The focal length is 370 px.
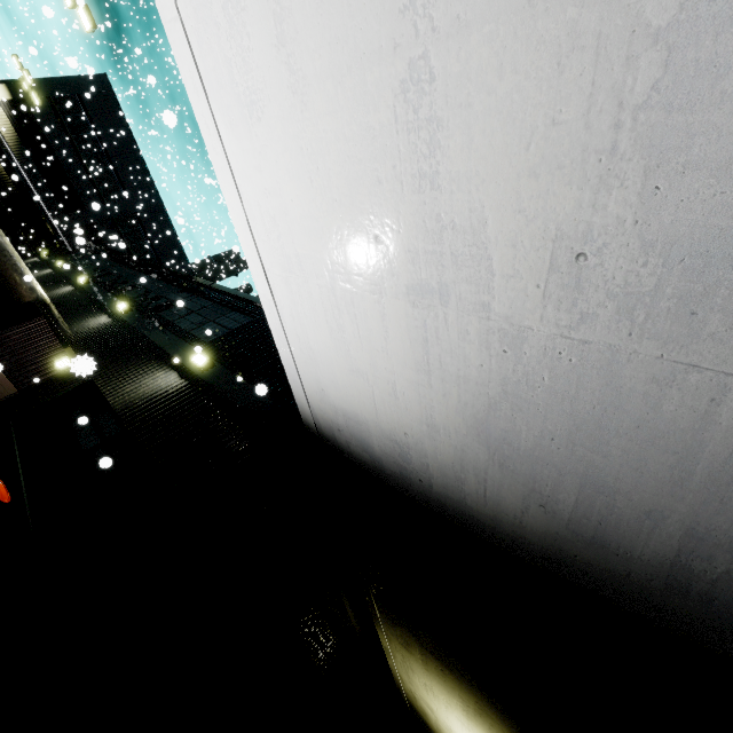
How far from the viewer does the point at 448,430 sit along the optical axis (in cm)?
245

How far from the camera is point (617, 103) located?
1080mm

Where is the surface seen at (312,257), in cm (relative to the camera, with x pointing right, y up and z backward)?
(-38, 76, -256)

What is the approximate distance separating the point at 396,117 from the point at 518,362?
1.24m

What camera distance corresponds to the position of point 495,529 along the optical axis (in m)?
2.65

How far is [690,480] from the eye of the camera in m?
1.49

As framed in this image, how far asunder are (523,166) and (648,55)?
41 centimetres

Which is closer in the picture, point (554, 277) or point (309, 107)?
point (554, 277)

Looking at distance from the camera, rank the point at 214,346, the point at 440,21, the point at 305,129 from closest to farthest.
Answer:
1. the point at 440,21
2. the point at 305,129
3. the point at 214,346

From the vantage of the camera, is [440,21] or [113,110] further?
[113,110]

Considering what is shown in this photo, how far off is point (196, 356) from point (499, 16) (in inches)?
300

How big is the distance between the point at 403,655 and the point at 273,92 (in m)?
8.69

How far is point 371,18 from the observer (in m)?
1.46

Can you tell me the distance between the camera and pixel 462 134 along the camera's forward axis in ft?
4.71

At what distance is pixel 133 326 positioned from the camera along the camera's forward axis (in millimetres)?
10195

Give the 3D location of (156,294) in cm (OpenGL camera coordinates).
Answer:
(-736, 251, -1283)

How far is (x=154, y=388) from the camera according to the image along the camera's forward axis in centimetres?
720

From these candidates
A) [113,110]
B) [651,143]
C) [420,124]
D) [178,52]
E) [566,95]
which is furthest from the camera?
[113,110]

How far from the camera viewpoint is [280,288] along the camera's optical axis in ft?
10.2

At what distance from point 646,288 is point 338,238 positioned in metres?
1.60

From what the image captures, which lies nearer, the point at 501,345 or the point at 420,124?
the point at 420,124

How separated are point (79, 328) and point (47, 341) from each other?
3274mm

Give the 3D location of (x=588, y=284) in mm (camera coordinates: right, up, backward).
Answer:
(839, 310, -1387)
